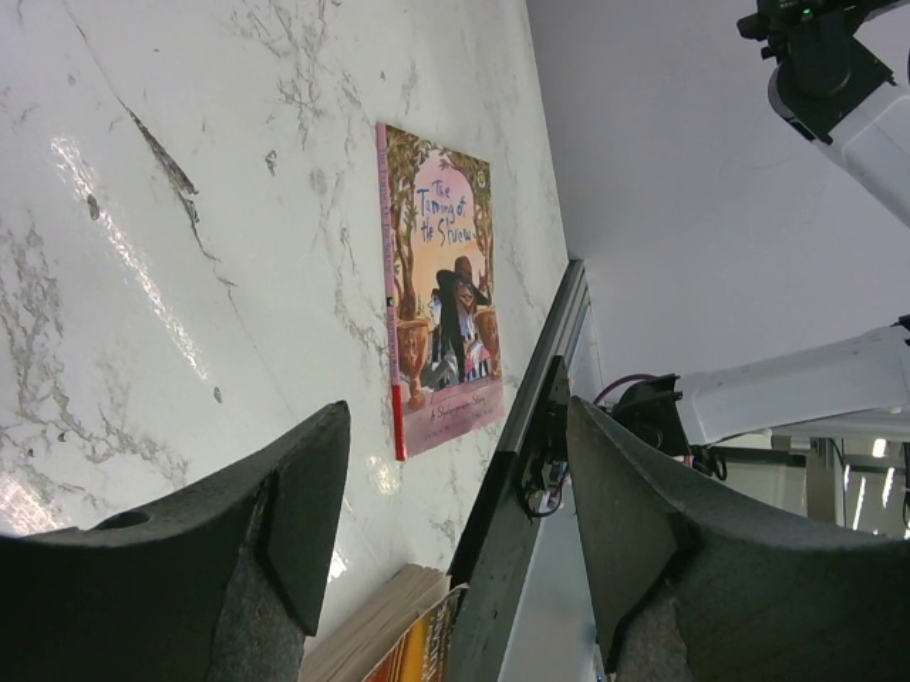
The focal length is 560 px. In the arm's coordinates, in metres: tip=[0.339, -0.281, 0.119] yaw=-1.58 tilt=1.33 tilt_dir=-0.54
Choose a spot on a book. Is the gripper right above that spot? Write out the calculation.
Book: pixel (434, 188)
Where the gripper would land: (179, 412)
Error right in the picture ~ 0.171 m
Error up in the picture ~ 0.144 m
Picture right, in the arm's axes = (cos(yaw), sin(yaw)) = (cos(-1.58), sin(-1.58)) = (-0.009, -1.000)
Picture up, in the arm's axes = (-sin(yaw), cos(yaw)) = (1.000, -0.009)
Move = error right * picture right + error up * picture up = 0.171 * (-0.009, -1.000) + 0.144 * (1.000, -0.009) = (0.142, -0.172) m
Goal = tip + move = (0.339, -0.281) + (0.142, -0.172) = (0.481, -0.453) m
Distance to move = sqrt(0.142**2 + (-0.172)**2) = 0.223 m
Lined up (within 0.02 m)? 0.223 >= 0.02, so no
